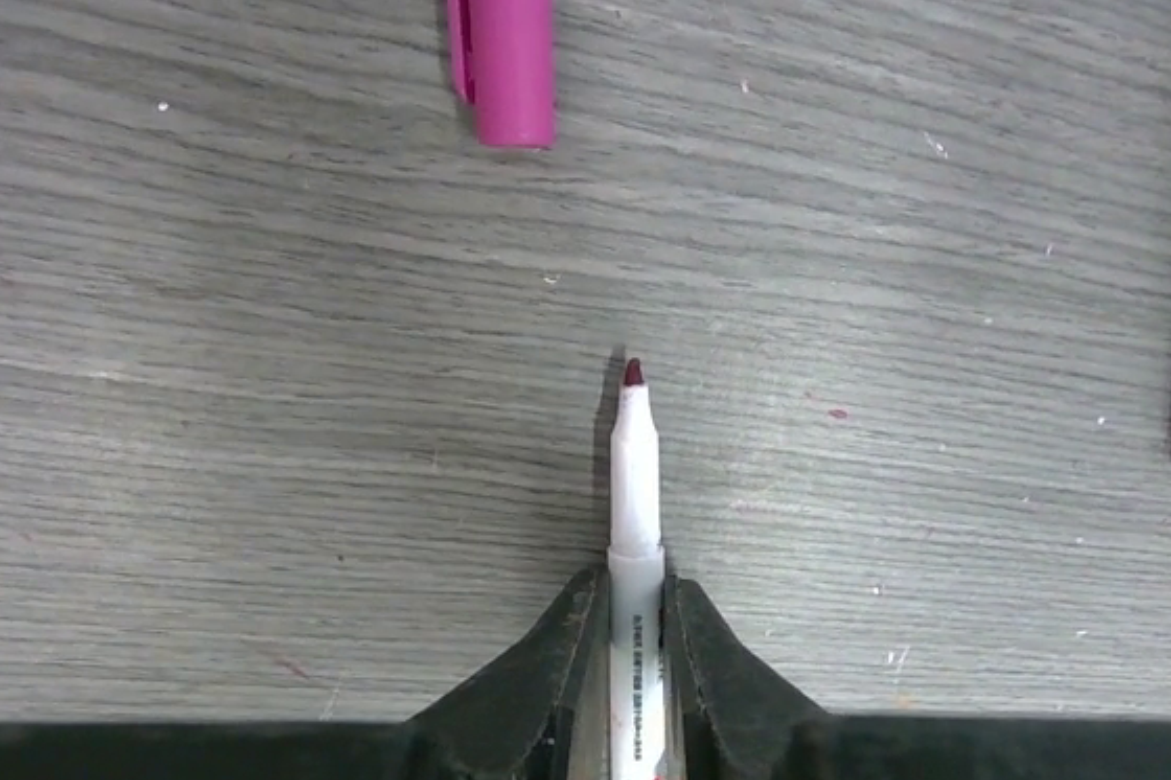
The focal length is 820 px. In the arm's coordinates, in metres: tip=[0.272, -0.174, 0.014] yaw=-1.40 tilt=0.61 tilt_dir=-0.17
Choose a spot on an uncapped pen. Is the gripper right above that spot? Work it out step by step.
Uncapped pen: pixel (632, 467)
Where the gripper would land: (627, 592)
Gap right in the picture ≈ 0.001 m
Gap up in the picture ≈ 0.023 m
Picture right, in the arm's axes = (cos(yaw), sin(yaw)) = (cos(-1.40), sin(-1.40)) = (0.170, -0.985)
Picture up, in the arm's axes = (-sin(yaw), cos(yaw)) = (0.985, 0.170)
Move = gap right × picture right + gap up × picture up = 0.001 × (0.170, -0.985) + 0.023 × (0.985, 0.170) = (0.023, 0.003) m
Target = tip + move = (0.272, -0.174) + (0.023, 0.003) = (0.295, -0.171) m
Length of the move = √(0.023² + 0.003²) = 0.023 m
Lined up (within 0.02 m)? 0.023 ≥ 0.02, so no
